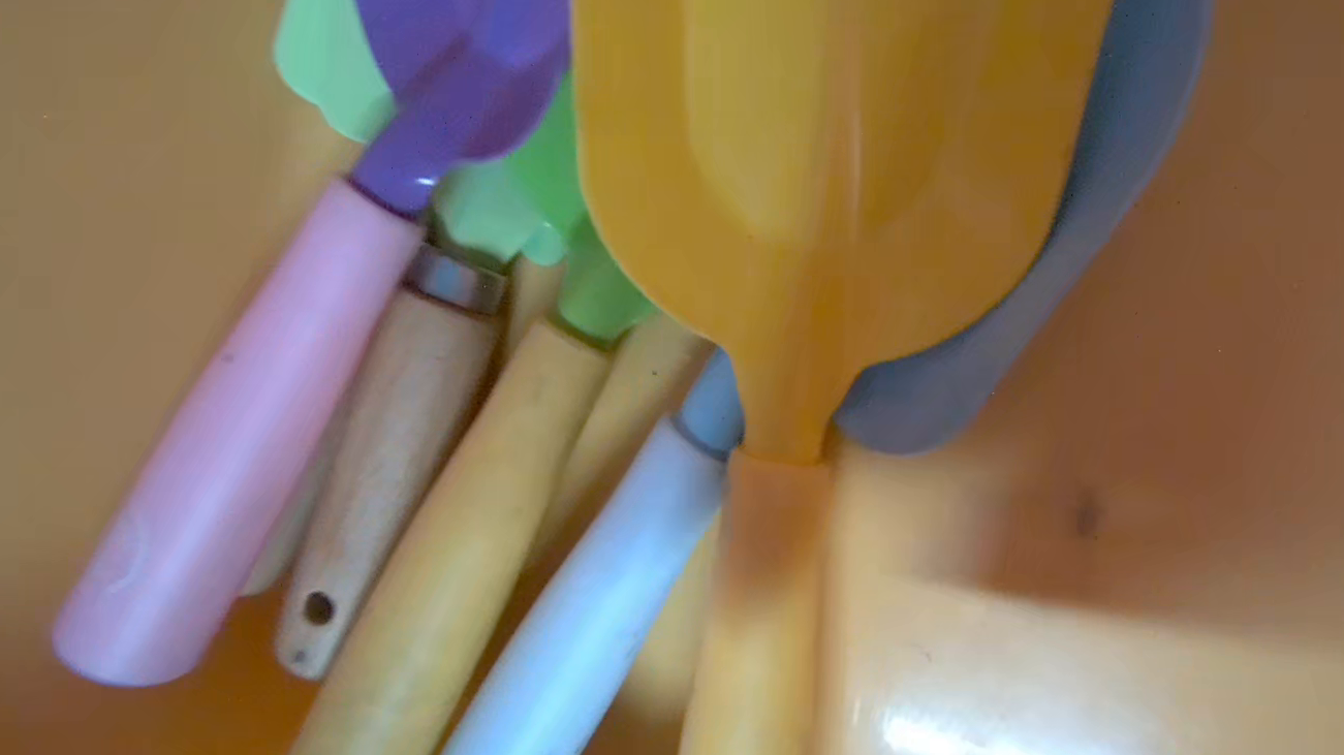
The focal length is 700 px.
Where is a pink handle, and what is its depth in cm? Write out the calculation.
Position in the image: (142, 616)
Edge pixels: (101, 682), (382, 208)
Size in pixels = √((382 − 101)² + (682 − 208)²) = 551 px
Real size ≈ 10.0 cm
Distance = focal length × real size ÷ size in pixels = 700 × 10.0 ÷ 551 = 12.7 cm
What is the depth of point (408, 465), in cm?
13.8
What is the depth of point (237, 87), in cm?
14.3
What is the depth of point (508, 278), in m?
0.143
